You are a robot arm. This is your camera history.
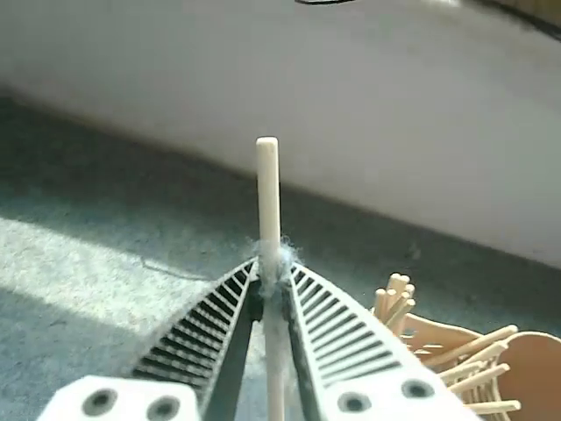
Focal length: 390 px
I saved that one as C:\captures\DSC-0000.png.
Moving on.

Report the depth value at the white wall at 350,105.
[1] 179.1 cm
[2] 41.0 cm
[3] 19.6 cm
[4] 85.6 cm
2
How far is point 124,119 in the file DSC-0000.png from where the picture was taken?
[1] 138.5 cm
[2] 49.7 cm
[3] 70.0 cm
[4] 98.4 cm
2
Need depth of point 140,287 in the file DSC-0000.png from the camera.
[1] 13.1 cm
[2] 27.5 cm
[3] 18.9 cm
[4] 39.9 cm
4
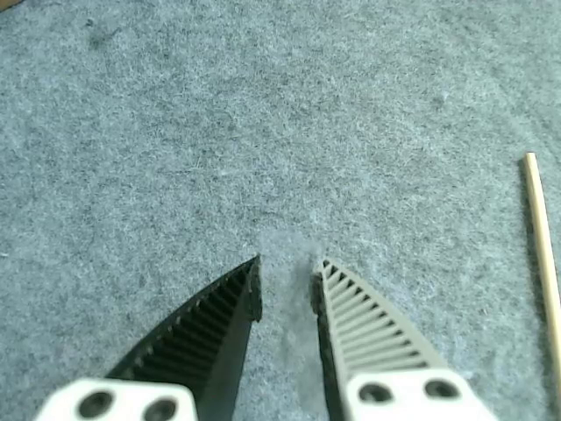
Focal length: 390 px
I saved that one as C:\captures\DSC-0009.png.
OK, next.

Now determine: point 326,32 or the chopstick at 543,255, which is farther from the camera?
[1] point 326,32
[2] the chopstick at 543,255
1
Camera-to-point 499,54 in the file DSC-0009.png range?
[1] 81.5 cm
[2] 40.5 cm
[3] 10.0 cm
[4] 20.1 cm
4
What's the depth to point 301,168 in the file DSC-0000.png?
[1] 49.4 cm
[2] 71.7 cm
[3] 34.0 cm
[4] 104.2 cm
1
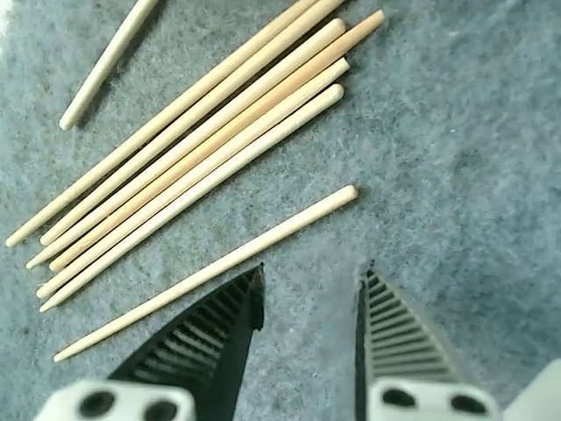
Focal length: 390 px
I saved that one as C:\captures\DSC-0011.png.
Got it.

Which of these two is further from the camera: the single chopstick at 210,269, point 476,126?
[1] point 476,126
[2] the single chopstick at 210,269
2
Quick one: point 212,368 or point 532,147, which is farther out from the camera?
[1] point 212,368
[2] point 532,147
2
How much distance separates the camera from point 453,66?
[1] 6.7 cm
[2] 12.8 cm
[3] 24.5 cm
2
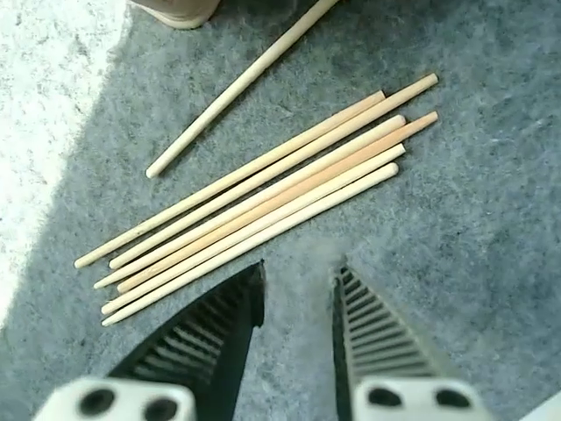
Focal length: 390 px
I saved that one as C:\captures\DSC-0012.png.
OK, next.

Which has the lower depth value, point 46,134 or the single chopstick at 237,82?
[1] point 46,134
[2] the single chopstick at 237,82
2
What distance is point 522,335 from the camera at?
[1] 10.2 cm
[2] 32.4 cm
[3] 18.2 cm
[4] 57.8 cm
3
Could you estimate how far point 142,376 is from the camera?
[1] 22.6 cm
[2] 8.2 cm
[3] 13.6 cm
2
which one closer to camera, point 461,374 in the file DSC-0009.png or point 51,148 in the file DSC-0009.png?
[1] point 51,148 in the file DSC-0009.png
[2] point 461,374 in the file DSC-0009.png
2
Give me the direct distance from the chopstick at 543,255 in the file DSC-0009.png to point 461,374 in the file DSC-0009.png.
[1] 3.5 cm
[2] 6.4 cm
2
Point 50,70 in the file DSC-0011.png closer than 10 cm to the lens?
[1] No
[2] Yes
1
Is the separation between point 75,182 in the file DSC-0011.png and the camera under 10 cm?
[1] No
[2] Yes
1
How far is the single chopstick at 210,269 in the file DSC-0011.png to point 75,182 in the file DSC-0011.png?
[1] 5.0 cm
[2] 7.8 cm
2
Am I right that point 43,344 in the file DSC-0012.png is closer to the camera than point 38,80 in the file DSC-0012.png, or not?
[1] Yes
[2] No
2
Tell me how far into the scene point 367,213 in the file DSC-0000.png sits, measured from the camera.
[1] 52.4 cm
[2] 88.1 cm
1
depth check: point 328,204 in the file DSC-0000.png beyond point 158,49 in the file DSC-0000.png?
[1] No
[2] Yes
2
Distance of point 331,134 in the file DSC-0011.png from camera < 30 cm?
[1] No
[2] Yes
2
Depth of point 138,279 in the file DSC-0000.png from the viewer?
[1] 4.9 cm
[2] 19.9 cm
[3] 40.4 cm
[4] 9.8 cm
3
